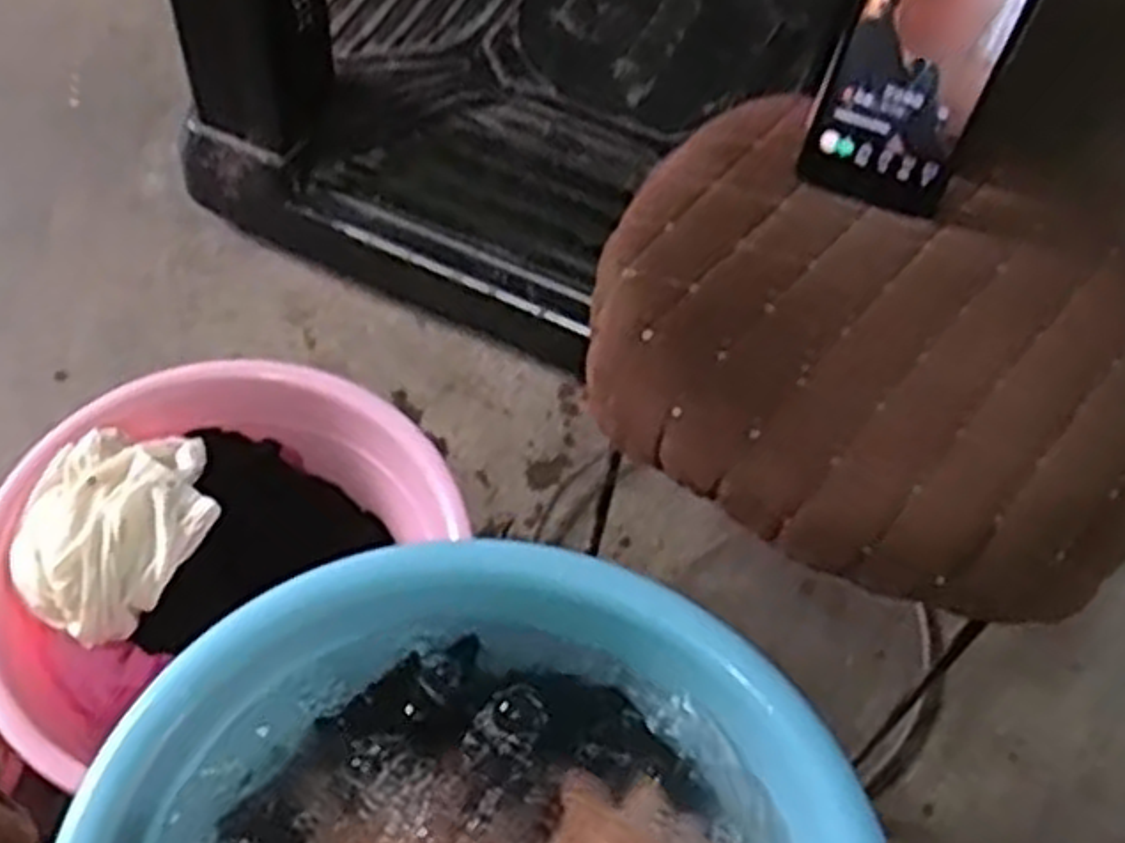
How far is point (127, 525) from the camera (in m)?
0.83
